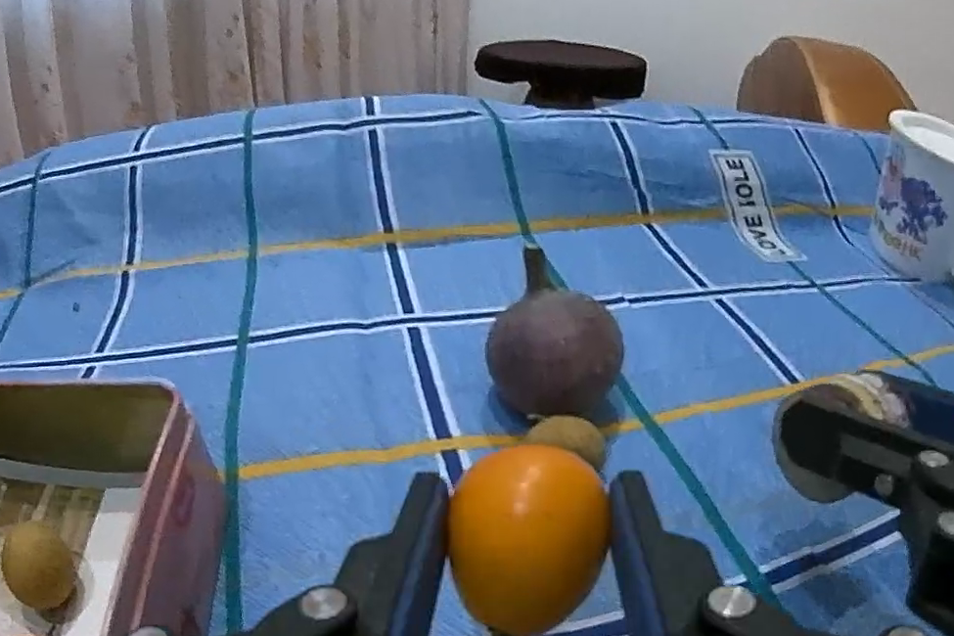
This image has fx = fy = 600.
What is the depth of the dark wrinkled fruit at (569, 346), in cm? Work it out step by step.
True span ~ 4.6 cm
Opposite edges: (497, 317), (619, 367)
Apparent span = sqrt((619 - 497)**2 + (367 - 317)**2) = 132 px
Distance = focal length * true span / apparent span = 600 * 4.6 / 132 = 20.9 cm
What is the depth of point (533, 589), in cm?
10.3
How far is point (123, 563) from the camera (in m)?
0.104
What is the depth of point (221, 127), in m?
0.321
